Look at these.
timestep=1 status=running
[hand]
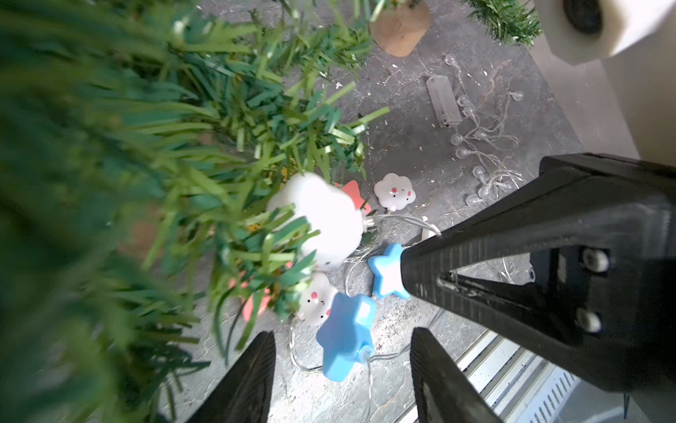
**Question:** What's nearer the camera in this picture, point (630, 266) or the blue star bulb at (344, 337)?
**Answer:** Point (630, 266).

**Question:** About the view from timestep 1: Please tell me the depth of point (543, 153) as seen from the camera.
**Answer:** 47.4 cm.

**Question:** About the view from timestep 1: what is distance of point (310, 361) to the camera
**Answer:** 25.9 cm.

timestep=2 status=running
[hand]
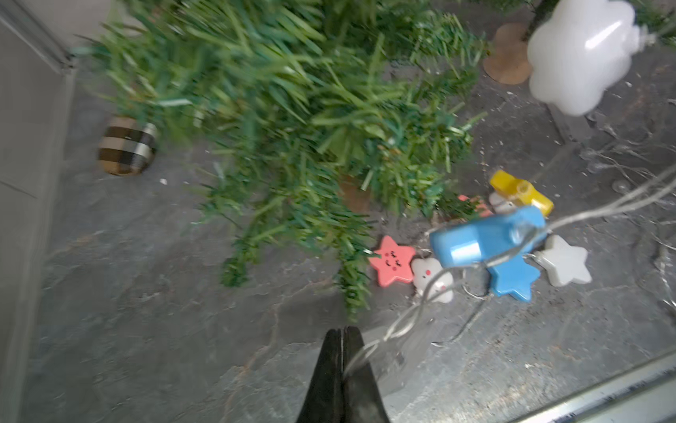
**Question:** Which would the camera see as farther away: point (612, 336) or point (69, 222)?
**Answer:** Point (69, 222).

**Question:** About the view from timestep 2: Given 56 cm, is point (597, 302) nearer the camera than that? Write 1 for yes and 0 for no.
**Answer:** 1

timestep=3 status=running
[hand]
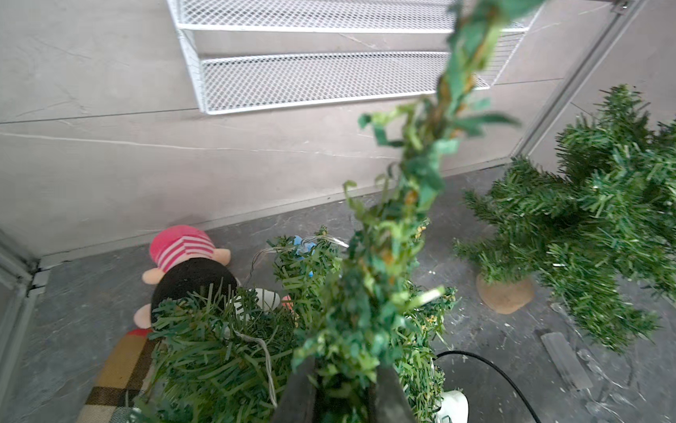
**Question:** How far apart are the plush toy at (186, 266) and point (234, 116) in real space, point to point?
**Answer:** 22.5 cm.

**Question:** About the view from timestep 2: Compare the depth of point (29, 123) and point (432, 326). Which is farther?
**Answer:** Point (29, 123).

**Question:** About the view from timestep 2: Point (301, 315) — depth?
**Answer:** 31.8 cm.

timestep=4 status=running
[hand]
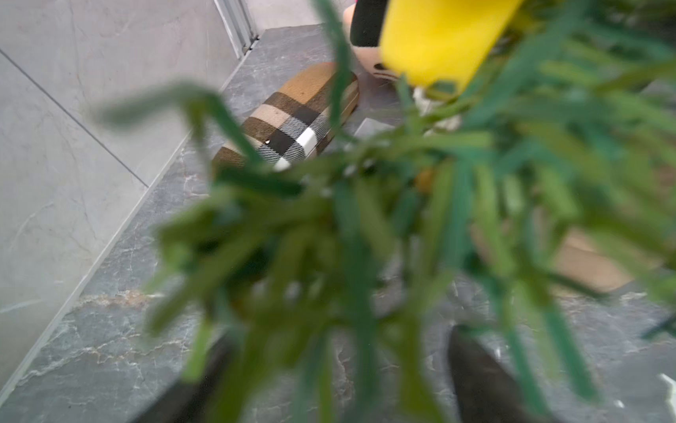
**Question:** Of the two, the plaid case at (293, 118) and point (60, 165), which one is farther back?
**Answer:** Point (60, 165).

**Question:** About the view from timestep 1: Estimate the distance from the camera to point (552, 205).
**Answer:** 8.3 cm.

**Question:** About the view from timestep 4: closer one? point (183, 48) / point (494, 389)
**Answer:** Point (494, 389).

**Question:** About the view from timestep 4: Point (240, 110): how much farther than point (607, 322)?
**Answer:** 16.2 cm.

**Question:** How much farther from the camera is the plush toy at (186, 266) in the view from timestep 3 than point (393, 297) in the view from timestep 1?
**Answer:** 8.8 cm.

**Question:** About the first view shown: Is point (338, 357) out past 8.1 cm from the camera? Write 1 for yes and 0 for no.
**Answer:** 1

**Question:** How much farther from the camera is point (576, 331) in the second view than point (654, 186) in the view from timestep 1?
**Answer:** 23.0 cm.

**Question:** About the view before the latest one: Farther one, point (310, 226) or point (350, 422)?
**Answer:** Point (310, 226).

